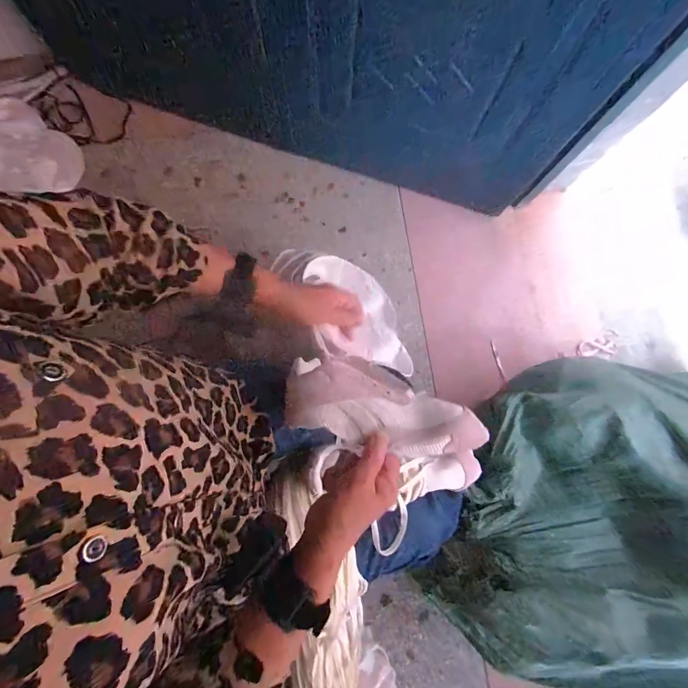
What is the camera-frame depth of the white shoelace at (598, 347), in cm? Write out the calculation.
Opposite edges: (577, 346), (616, 349)
True span across the line of sight ≈ 11.3 cm
Span in the image = √((616 - 577)² + (349 - 346)²) = 39 px
Focal length ≈ 360 px
Distance = focal length · true span / span in the image = 360 · 11.3 / 39 = 104.3 cm
